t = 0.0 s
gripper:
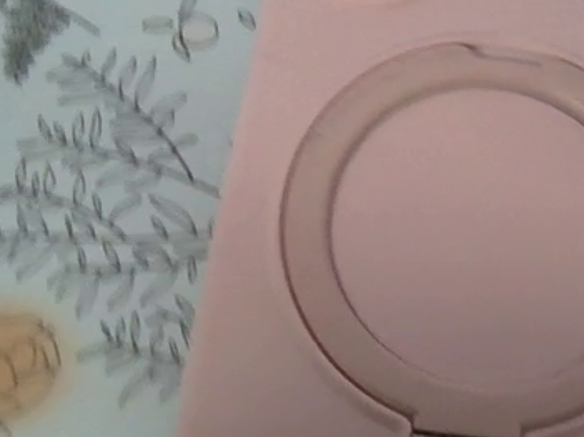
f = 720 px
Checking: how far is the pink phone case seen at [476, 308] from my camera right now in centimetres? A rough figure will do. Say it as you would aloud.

Nine centimetres

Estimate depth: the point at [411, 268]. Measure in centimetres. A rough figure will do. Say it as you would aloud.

Ten centimetres

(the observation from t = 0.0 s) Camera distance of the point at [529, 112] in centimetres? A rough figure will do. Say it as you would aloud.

Ten centimetres

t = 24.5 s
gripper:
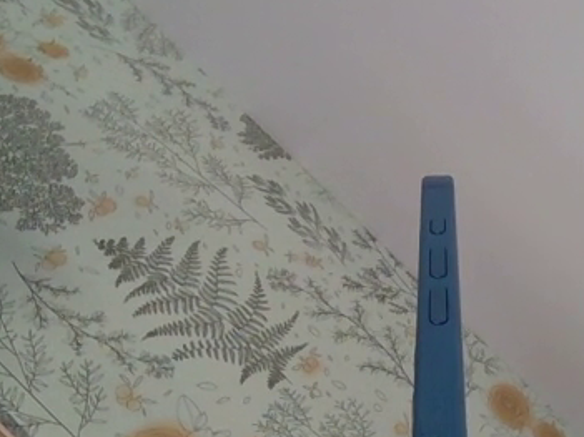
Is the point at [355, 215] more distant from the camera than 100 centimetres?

No

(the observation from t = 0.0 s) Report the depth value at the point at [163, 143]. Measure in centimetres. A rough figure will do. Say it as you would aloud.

Thirteen centimetres

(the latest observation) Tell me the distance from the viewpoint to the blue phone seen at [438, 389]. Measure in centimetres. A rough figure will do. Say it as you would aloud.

Ten centimetres

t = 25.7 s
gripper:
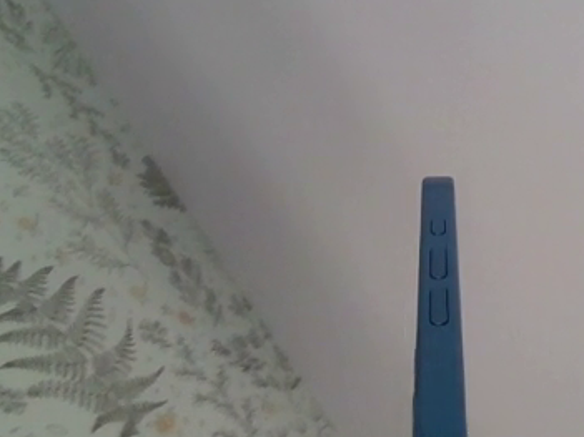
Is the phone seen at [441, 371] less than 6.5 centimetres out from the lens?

No

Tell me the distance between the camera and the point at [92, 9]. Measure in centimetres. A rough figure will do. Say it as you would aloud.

Sixty-nine centimetres

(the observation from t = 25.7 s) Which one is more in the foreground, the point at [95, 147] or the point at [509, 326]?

The point at [509, 326]

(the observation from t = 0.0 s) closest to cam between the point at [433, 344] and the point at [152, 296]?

The point at [433, 344]

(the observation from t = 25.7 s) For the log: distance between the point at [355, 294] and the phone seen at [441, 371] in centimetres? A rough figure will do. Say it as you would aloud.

Forty-seven centimetres

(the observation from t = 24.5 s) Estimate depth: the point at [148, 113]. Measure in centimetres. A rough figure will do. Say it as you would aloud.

Sixty-two centimetres

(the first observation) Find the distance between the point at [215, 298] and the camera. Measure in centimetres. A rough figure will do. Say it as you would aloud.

Ten centimetres

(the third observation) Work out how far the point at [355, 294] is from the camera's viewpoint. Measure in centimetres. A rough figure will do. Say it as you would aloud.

Fifty-eight centimetres

